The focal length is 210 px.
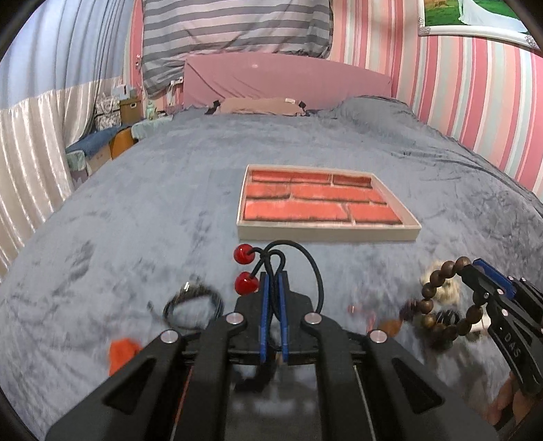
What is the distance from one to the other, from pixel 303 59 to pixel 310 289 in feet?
6.502

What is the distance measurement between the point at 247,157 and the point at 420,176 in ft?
2.022

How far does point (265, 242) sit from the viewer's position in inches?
12.64

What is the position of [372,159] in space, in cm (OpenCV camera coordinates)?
(39.3, -24.0, 73.9)

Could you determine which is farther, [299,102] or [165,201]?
[299,102]

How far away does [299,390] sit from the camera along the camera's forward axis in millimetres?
152

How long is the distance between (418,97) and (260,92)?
1.414 meters

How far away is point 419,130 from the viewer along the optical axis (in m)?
1.086

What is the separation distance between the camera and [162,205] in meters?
0.393

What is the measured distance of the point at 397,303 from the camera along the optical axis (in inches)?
9.12

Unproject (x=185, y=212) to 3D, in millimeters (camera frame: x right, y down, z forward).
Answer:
(-162, -16, 381)

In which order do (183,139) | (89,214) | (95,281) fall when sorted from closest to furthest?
(95,281) → (89,214) → (183,139)

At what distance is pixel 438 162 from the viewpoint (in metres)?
0.631

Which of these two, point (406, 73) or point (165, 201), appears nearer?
point (165, 201)

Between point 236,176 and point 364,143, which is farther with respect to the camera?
point 364,143

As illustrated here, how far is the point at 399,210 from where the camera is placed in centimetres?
39.7

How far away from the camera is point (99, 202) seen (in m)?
0.383

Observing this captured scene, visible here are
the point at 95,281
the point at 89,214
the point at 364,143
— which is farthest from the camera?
the point at 364,143

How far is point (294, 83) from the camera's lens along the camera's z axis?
1.585 m

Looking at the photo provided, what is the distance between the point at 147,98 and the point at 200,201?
2.018 metres

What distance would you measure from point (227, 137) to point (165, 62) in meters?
1.471

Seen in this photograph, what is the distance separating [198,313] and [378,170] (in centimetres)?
67.5

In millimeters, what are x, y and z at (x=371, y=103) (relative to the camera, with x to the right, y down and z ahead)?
(820, -962, 1417)
